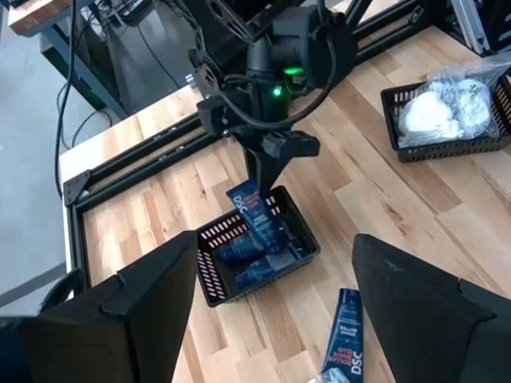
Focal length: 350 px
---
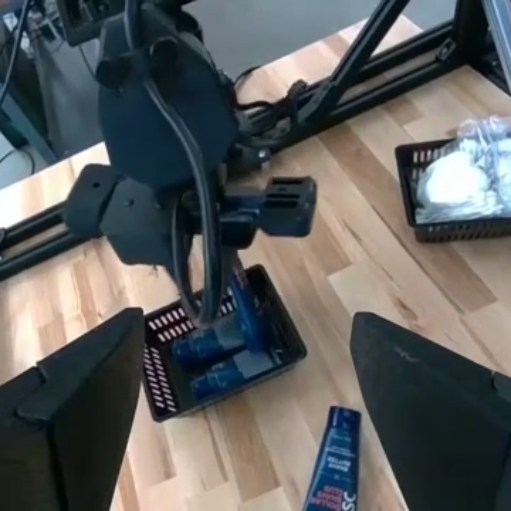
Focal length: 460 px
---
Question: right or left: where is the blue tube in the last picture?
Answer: right

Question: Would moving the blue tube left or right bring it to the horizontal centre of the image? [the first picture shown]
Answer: left

